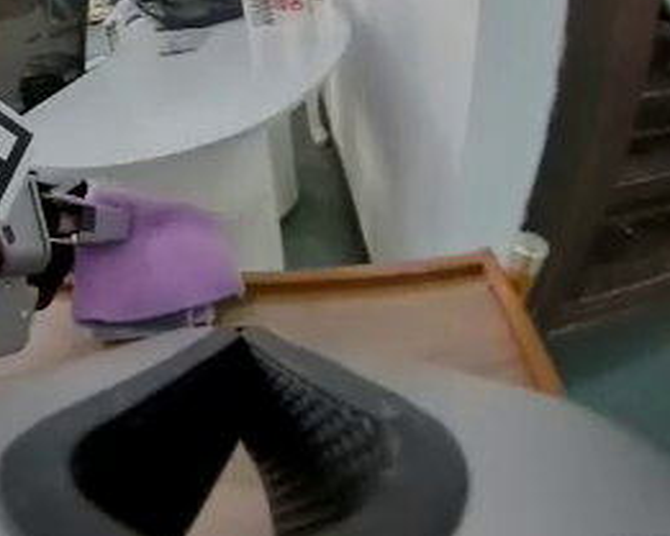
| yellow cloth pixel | Yellow cloth not visible |
